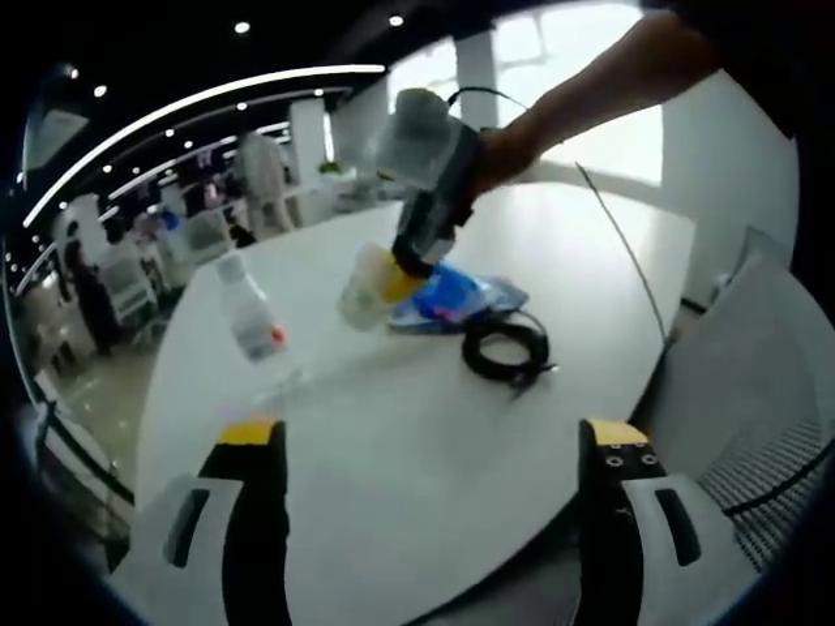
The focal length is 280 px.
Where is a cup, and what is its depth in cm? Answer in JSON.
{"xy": [363, 281], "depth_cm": 28.3}
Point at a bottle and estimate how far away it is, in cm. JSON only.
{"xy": [248, 316], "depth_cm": 23.6}
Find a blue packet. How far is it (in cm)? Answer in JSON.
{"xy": [459, 298], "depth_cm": 37.9}
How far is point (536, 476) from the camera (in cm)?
19.3
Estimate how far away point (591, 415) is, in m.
0.235
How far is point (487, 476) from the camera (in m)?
0.201
